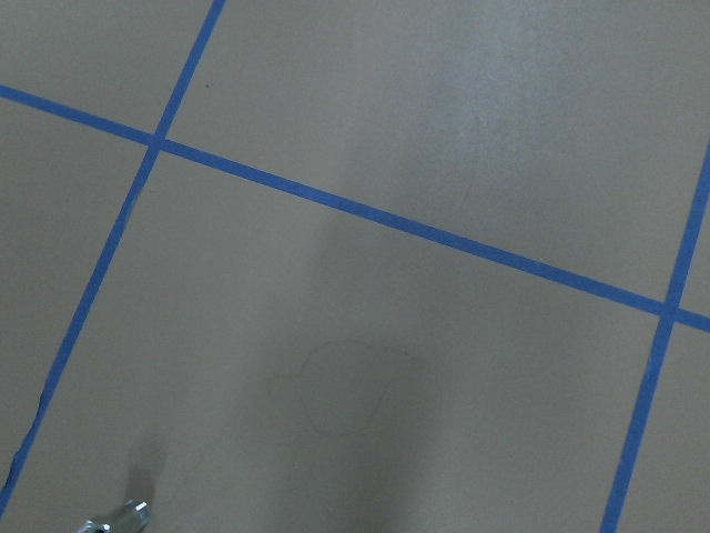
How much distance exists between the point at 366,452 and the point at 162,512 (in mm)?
152

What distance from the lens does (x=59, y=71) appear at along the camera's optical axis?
1.382 ft

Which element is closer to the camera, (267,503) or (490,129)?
(267,503)

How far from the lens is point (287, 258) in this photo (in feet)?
1.259

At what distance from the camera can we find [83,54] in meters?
0.422

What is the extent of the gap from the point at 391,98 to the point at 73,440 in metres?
0.349

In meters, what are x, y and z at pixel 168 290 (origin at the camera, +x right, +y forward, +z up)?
(-0.142, 0.387, -0.019)

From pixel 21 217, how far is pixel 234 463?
25.7cm

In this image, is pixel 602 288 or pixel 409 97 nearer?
pixel 602 288

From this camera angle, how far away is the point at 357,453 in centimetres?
35.9

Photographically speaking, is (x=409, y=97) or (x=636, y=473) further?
(x=409, y=97)

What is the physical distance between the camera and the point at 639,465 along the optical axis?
34.2 cm

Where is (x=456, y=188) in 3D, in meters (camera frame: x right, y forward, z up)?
(0.075, 0.381, 0.057)

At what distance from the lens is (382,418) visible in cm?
36.1

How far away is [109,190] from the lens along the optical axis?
1.322 feet

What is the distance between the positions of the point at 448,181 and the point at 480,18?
134mm

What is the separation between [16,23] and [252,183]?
255 mm

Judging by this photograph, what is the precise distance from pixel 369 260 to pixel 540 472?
0.187m

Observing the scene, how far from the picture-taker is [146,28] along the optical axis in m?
0.421

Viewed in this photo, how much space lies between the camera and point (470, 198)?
379mm

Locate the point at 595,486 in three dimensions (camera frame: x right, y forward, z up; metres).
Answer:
(0.161, 0.343, -0.149)
